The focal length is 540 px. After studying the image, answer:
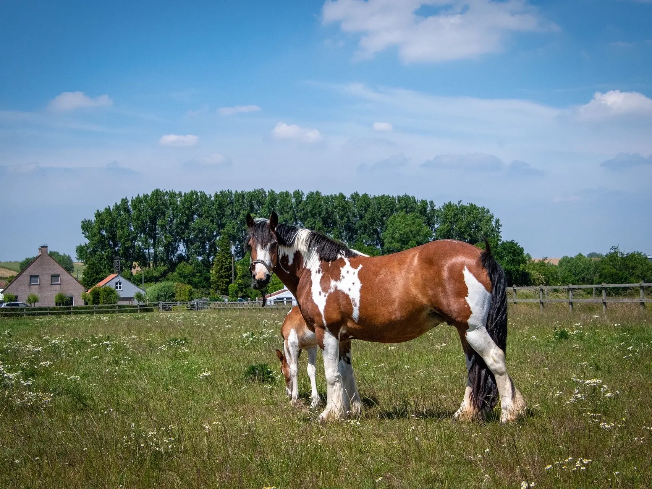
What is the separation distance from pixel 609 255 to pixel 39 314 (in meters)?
56.8

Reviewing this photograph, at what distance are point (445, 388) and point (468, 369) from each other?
5.08 ft

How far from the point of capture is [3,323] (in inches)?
1166

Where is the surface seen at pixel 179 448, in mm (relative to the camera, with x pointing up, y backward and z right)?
(-1963, -5203, -1406)

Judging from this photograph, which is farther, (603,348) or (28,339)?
(28,339)

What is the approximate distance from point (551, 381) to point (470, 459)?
11.9 feet

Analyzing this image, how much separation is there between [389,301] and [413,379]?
2.61 m

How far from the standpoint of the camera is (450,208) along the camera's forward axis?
78000mm

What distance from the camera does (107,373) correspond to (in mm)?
10031

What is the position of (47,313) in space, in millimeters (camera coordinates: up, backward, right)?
(-5744, -44844, -23041)

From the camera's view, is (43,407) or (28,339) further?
(28,339)

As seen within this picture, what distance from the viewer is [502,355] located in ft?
19.0

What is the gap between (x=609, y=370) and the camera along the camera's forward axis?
8.02 m

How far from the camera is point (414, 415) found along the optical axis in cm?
612

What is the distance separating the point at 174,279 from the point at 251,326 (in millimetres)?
63895

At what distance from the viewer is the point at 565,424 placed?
17.0ft

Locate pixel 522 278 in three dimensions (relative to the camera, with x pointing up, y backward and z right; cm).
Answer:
(-470, -7531, 2737)

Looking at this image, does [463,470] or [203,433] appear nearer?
[463,470]

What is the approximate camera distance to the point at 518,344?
11.2 m

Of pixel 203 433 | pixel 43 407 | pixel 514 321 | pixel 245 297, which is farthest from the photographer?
pixel 245 297

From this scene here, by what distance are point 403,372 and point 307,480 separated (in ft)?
16.0

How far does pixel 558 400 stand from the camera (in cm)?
645

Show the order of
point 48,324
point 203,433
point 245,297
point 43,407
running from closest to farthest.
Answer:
point 203,433, point 43,407, point 48,324, point 245,297
